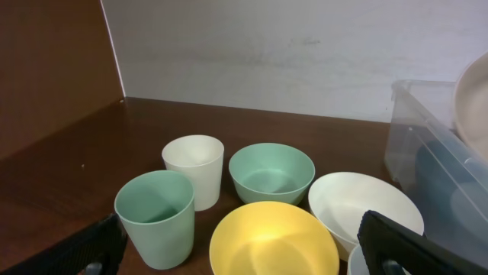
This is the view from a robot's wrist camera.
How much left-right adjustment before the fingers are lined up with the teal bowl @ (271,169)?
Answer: 4.4 centimetres to the right
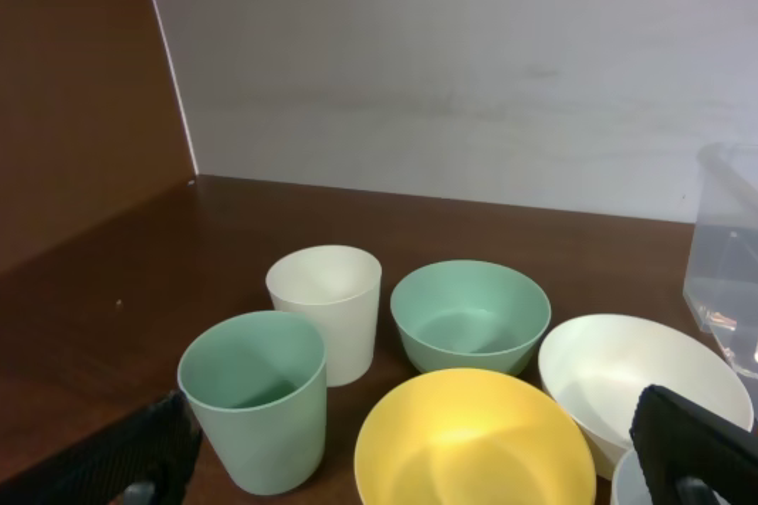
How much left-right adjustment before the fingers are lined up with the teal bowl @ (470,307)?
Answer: 4.4 centimetres to the right
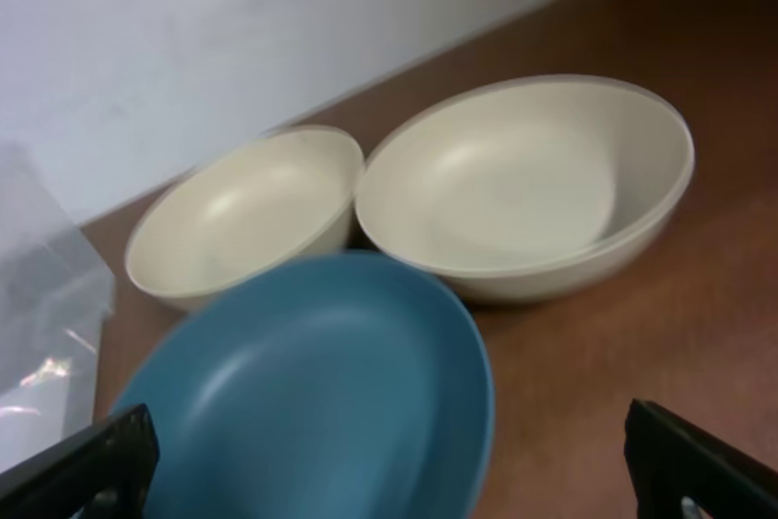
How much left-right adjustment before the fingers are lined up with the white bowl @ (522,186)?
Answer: 10.5 centimetres to the right
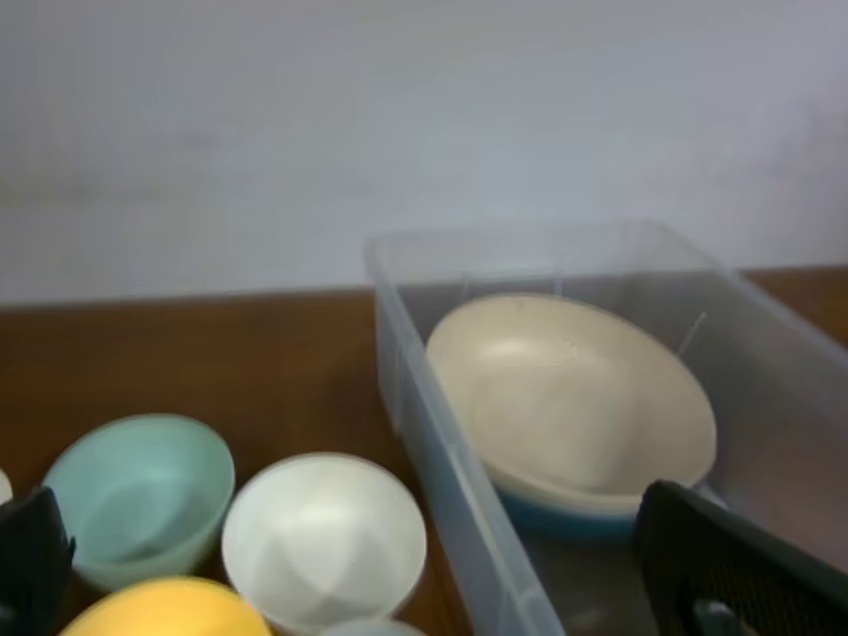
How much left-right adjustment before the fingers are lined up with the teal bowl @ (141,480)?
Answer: 15.8 centimetres to the left
